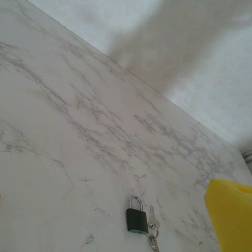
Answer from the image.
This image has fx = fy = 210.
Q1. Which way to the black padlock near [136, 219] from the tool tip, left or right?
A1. Right.

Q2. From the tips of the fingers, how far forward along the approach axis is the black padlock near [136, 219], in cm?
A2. 11.0 cm.

